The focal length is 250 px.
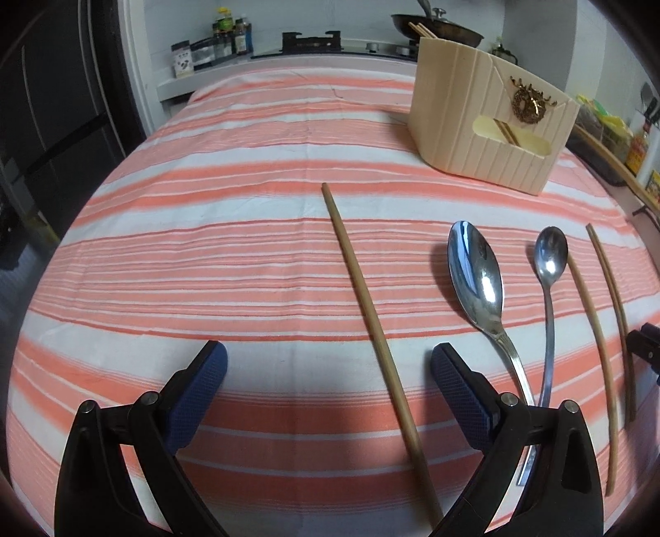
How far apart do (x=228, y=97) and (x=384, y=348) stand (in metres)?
0.512

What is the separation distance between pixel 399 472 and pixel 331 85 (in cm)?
54.9

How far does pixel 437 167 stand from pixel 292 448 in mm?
243

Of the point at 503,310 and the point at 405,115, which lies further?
the point at 405,115

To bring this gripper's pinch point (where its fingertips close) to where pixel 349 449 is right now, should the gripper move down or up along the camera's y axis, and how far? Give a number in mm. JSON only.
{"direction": "down", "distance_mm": 38}

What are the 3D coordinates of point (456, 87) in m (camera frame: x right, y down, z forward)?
(0.104, -0.149, 0.144)

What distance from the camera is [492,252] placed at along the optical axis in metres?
0.127

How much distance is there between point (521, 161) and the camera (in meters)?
0.177

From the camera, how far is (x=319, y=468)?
0.082m

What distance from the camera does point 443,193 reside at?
18.8 centimetres

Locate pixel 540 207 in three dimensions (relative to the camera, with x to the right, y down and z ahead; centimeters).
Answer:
(22.2, -6.8, 18.9)

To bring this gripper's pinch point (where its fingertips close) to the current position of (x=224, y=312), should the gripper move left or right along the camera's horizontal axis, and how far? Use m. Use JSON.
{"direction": "left", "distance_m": 0.054}

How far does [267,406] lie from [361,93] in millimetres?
469

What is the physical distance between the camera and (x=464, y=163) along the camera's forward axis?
0.196 m

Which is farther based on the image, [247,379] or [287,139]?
[287,139]

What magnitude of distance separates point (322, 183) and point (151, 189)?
16.7cm

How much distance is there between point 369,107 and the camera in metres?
0.309

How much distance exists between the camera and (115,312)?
12.2 cm

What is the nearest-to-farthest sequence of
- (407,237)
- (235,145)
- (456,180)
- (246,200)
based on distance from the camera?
1. (407,237)
2. (246,200)
3. (456,180)
4. (235,145)

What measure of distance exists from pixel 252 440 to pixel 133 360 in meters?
0.081

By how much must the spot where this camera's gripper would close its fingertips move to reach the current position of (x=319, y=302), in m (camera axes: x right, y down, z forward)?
(-0.004, -0.020, 0.000)

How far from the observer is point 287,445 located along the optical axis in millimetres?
88

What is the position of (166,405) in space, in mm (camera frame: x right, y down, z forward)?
(-52, 42, 62)

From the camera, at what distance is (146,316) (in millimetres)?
122

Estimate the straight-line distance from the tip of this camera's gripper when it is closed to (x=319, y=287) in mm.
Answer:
28

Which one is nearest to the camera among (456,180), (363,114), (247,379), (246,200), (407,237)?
(247,379)

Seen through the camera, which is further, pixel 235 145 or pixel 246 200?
pixel 235 145
